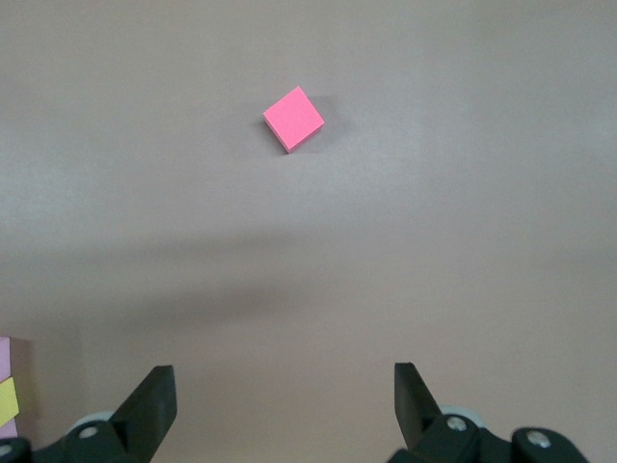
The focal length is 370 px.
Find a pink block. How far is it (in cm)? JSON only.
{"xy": [292, 118], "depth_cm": 48.9}
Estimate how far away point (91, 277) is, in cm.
56.3
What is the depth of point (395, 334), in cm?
59.0
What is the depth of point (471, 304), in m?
0.589
